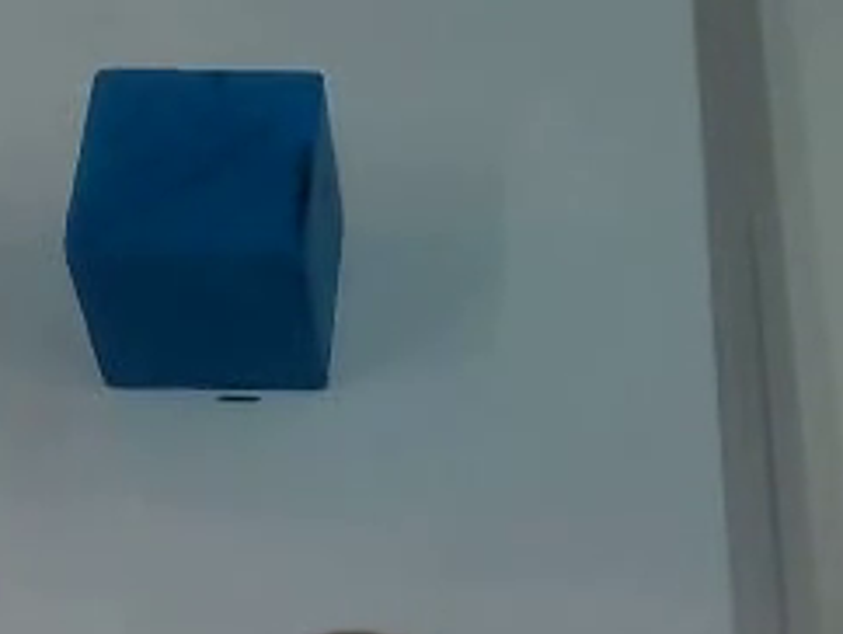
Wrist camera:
For the blue cube, the width is 2.3 inches.
The distance between the lens and the blue cube is 16.3 inches.
